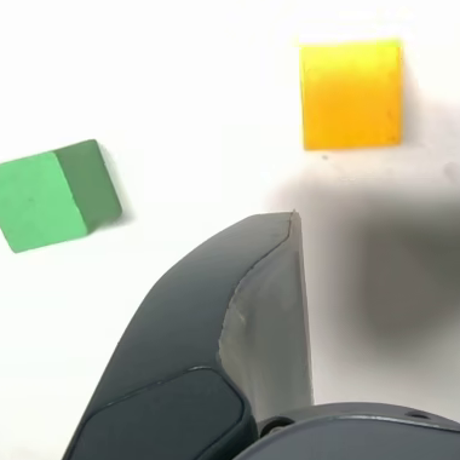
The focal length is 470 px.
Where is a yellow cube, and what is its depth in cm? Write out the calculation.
Location: (351, 81)
Edge pixels: (350, 43), (355, 147)
Size in the image = sqrt((355 - 350)^2 + (147 - 43)^2) = 104 px
True size ≈ 3.9 cm
Depth = focal length * true size / size in the image = 470 * 3.9 / 104 = 17.6 cm
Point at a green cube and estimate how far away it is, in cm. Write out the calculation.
Location: (47, 199)
Edge pixels: (39, 154), (61, 241)
Size in the image = sqrt((61 - 39)^2 + (241 - 154)^2) = 90 px
True size ≈ 3.9 cm
Depth = focal length * true size / size in the image = 470 * 3.9 / 90 = 20.4 cm
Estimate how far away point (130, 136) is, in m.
0.23
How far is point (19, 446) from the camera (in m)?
0.31
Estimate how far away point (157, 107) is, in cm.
22.7
